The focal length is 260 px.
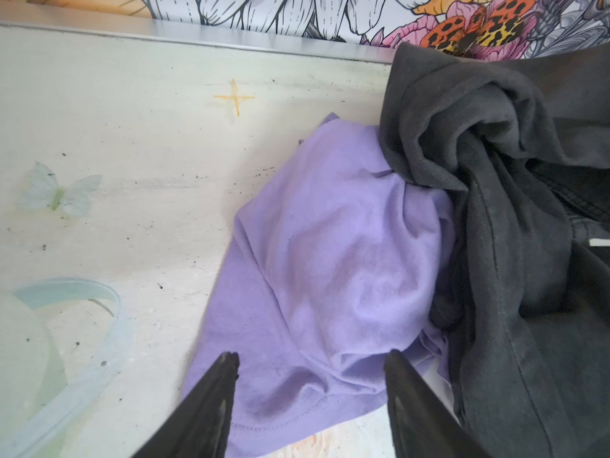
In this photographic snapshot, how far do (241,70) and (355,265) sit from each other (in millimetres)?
202

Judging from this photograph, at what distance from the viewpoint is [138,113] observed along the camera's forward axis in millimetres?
208

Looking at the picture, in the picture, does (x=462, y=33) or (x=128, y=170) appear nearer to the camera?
(x=128, y=170)

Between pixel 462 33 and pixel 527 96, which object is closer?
pixel 527 96

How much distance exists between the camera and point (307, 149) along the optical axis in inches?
7.10

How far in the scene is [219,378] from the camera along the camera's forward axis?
0.268 ft

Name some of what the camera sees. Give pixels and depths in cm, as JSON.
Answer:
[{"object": "cloth", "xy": [331, 258], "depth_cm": 16.7}]

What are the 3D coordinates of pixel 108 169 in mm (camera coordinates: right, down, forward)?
(-145, -42, 193)

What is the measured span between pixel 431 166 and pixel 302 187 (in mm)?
80

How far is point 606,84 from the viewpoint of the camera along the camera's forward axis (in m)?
0.184

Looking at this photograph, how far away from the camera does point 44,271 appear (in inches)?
6.69

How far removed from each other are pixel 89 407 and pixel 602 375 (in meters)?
0.292

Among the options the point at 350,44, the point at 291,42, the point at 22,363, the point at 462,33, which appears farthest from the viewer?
the point at 462,33

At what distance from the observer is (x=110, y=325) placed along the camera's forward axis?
173 mm

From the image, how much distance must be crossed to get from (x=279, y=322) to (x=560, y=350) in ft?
0.549

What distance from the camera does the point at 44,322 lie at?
0.165 metres

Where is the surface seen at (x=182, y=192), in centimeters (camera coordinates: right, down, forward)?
(-9.6, -2.7, 20.4)

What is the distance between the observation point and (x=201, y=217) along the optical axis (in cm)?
20.3
